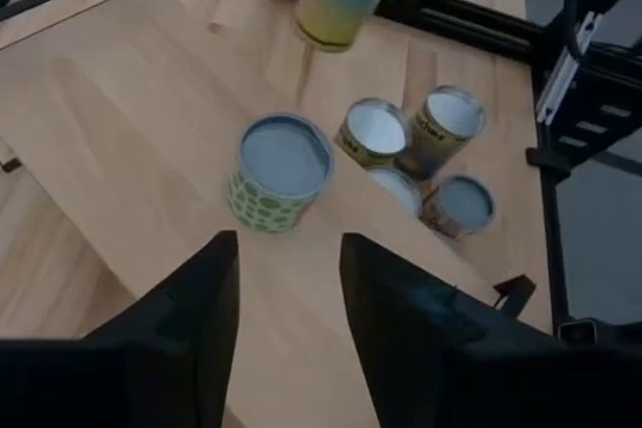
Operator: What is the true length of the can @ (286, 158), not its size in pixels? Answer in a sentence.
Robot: The true length of the can @ (286, 158), not its pixel size, is 0.082 m.
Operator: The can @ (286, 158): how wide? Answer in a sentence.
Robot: Measured across, the can @ (286, 158) comes to 0.055 m.
